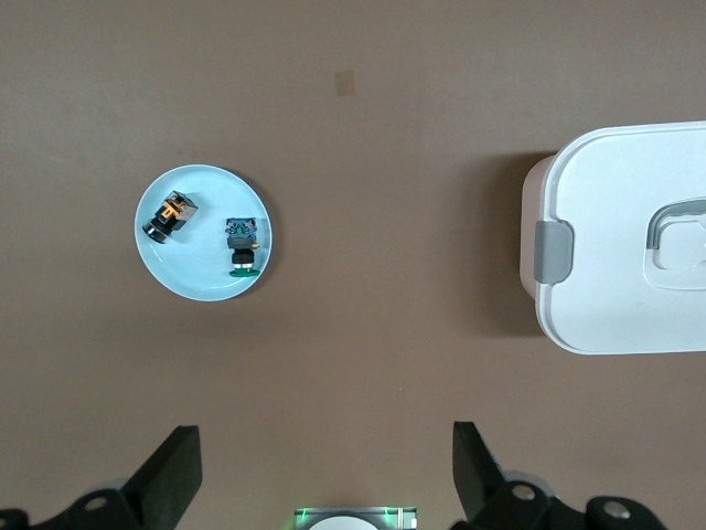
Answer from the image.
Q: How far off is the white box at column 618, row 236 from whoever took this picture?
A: Approximately 42.6 cm
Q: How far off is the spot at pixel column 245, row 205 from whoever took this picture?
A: Approximately 57.6 cm
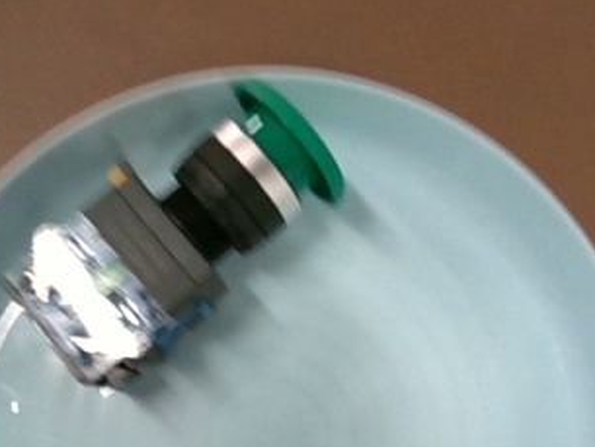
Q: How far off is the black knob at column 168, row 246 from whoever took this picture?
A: Approximately 17.5 cm
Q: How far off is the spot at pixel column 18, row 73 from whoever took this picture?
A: Approximately 21.7 cm
